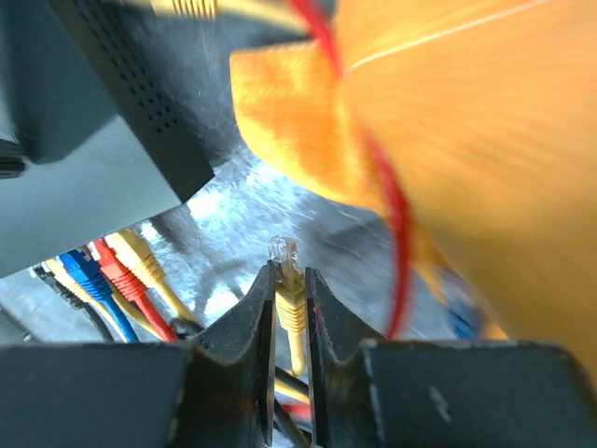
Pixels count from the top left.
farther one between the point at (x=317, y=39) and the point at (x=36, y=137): the point at (x=36, y=137)
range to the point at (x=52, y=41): 0.114 metres
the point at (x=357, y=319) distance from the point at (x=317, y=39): 0.084 metres
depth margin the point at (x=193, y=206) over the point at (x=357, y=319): 0.080 metres
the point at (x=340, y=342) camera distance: 0.075 metres
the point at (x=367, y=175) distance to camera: 0.109 metres
